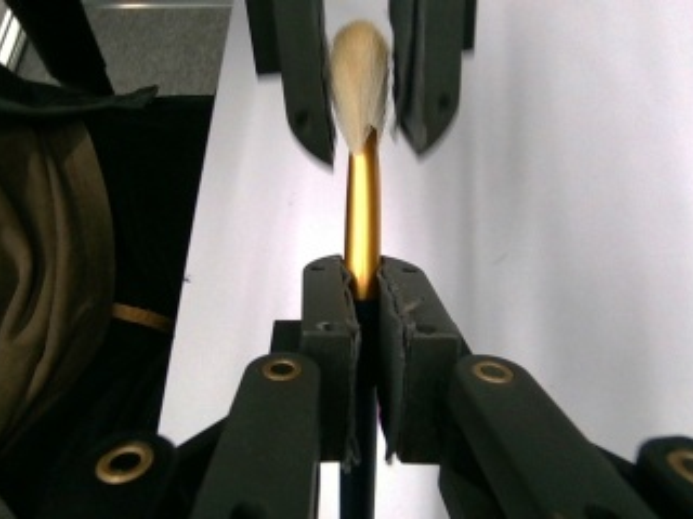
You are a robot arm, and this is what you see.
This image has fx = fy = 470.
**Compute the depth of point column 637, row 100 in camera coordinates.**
23.1 cm

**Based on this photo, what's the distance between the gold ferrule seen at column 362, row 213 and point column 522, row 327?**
12.3 cm

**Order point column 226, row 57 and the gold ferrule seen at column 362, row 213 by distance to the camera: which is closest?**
The gold ferrule seen at column 362, row 213

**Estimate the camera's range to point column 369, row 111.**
9.2 cm

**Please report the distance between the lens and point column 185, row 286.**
20.4 cm

